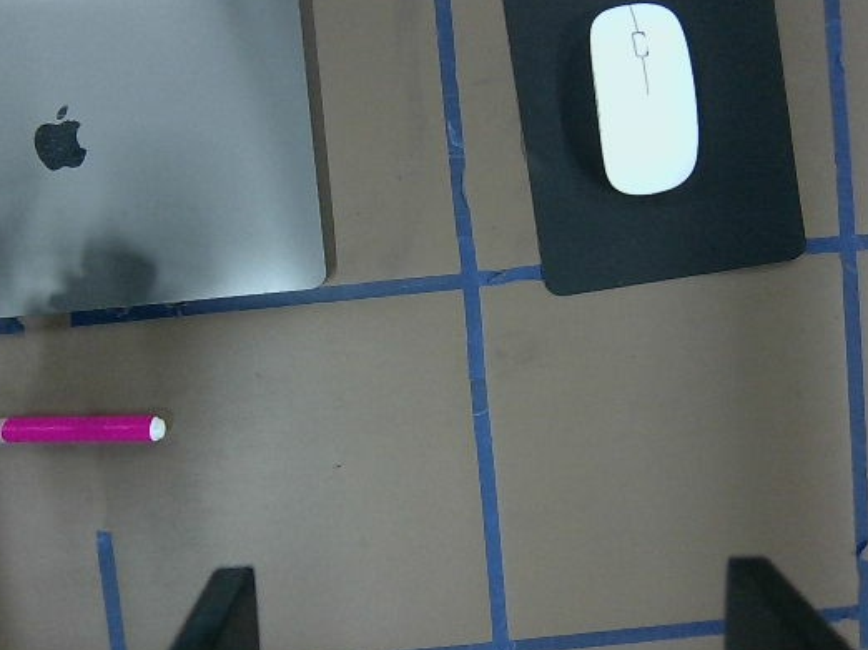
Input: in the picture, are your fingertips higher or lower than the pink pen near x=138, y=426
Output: Lower.
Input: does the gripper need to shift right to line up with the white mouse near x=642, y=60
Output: Yes.
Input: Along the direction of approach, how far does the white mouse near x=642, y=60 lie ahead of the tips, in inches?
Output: 12.3 inches.
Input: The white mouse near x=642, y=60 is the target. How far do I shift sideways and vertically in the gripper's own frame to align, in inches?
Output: Right: 4.4 inches, then up: 6.5 inches.
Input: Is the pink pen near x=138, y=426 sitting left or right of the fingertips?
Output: Left.
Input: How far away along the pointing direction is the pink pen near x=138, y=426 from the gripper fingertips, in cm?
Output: 30.6 centimetres.
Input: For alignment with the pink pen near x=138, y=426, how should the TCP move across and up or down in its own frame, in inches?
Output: Left: 7.5 inches, then down: 2.1 inches.
